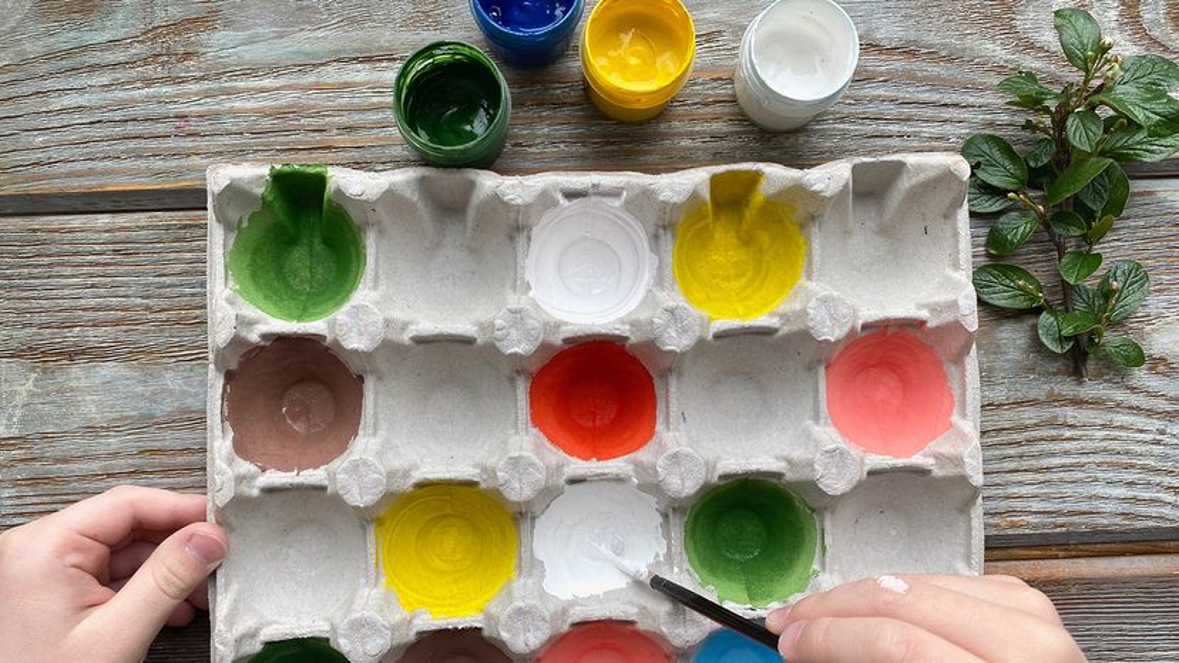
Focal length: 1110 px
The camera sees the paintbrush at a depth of 35.7 cm.
